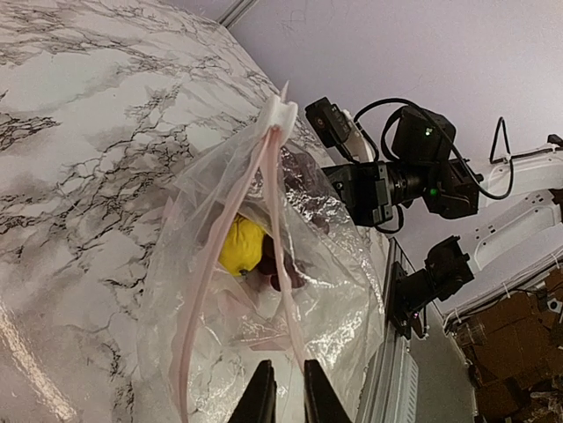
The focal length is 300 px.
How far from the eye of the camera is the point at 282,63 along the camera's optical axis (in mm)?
680

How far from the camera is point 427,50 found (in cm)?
55.4

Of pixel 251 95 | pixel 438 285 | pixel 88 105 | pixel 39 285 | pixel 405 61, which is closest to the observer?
pixel 39 285

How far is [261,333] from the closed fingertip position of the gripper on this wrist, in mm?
142

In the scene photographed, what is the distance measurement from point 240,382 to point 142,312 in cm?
8.6

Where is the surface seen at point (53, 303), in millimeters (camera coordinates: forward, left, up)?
(125, 130, -48)

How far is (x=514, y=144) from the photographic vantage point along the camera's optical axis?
21.19 inches

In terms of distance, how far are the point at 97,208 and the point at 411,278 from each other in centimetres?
50.9

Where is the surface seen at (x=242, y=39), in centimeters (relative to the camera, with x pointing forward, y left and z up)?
(69.4, 12.0, 47.7)

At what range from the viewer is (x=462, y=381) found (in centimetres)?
59.7

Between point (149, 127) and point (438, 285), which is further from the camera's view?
point (438, 285)

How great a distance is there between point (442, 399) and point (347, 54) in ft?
2.533

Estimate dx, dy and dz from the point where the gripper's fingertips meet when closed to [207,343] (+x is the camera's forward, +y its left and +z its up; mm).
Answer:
(96, 56, -34)

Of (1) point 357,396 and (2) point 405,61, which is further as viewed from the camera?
(2) point 405,61

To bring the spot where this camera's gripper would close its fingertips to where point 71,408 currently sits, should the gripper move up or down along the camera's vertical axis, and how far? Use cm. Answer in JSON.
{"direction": "down", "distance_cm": 4.4}

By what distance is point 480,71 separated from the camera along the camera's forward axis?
1.711ft

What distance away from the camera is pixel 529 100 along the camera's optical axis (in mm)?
492

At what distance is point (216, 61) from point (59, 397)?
1.759 feet

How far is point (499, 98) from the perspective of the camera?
52.2cm

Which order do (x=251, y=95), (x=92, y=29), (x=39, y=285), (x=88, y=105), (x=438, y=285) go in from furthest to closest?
1. (x=251, y=95)
2. (x=438, y=285)
3. (x=92, y=29)
4. (x=88, y=105)
5. (x=39, y=285)

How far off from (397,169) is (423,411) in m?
0.373

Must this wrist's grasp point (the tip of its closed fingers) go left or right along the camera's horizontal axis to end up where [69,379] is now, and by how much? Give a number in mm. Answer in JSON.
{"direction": "left", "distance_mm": 115}

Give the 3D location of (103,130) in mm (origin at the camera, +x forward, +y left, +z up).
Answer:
(215, 158, 74)

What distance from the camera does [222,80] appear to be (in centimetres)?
45.2

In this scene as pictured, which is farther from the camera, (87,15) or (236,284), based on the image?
(87,15)

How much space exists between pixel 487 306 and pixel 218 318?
29.97 inches

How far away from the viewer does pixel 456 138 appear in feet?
1.941
